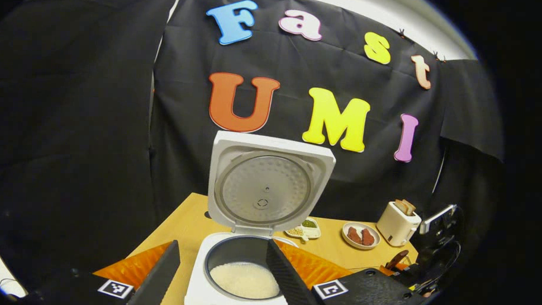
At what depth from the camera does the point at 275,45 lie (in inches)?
31.23

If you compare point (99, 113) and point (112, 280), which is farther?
point (99, 113)

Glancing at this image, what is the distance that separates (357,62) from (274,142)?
862 mm

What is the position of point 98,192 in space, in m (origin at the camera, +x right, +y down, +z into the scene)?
(-0.698, 0.183, 0.519)

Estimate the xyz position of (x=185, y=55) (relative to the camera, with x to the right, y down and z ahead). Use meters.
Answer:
(-0.383, -0.549, 0.742)

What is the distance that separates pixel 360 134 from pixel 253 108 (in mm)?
553

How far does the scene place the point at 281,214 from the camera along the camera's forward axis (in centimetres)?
39.9

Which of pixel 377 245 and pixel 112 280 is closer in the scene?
pixel 112 280

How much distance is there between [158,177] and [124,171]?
215mm

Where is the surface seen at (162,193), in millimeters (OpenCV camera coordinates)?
(-577, 249, 879)

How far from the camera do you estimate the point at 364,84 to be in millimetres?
852

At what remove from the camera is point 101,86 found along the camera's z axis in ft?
1.504

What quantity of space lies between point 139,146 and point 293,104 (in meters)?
0.766

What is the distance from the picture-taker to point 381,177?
36.48 inches

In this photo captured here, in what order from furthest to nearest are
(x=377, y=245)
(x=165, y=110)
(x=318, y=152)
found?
(x=165, y=110), (x=377, y=245), (x=318, y=152)

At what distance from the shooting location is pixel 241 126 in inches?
34.01

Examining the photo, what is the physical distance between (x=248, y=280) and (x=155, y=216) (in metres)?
0.866

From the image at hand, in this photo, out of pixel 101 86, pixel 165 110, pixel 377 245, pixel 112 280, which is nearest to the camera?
pixel 112 280

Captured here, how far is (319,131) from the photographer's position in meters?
0.896

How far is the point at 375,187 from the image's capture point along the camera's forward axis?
936 mm

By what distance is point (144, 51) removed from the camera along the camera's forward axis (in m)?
0.605

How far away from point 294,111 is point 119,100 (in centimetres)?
78.3

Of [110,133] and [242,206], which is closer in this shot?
[242,206]
